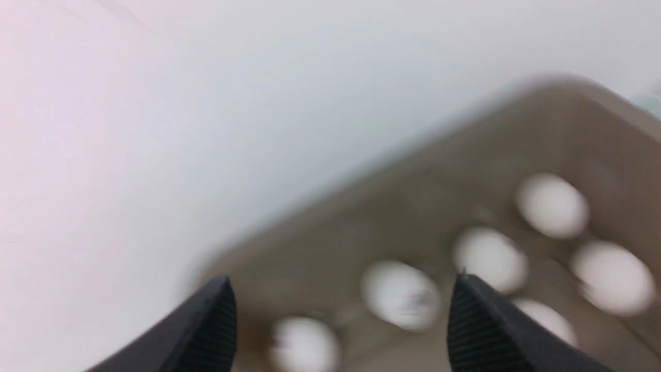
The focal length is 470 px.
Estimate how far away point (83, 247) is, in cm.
25.2
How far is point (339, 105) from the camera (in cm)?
26.8
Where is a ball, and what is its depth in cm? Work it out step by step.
Position in the image: (551, 203)
Edges: (526, 179), (579, 233)
Size in the image = √((579 − 526)² + (233 − 179)²) = 76 px
Real size ≈ 5.6 cm
Distance from the camera = focal length × real size / size in the image = 470 × 5.6 / 76 = 34.6 cm
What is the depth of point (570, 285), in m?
0.340
